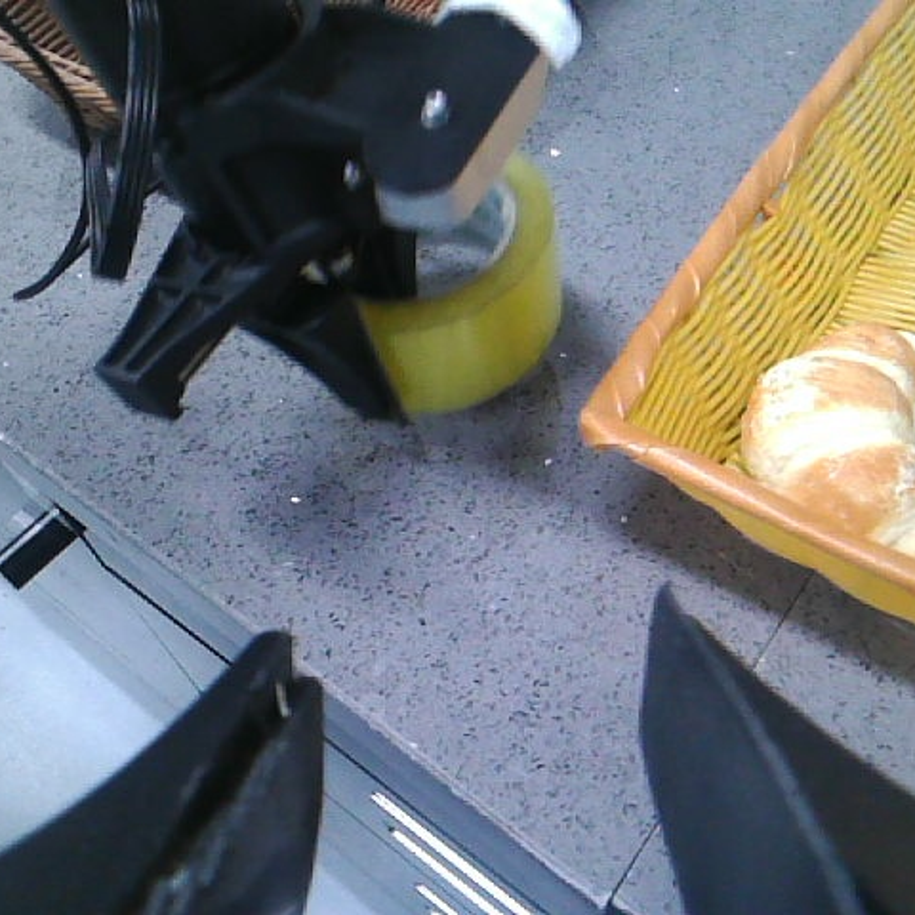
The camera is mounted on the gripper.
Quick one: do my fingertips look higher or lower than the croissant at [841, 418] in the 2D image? lower
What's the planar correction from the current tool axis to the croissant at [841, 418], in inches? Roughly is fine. right: 5; down: 1
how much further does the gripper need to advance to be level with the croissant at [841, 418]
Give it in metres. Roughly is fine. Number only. 0.19
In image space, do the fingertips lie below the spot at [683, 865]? no
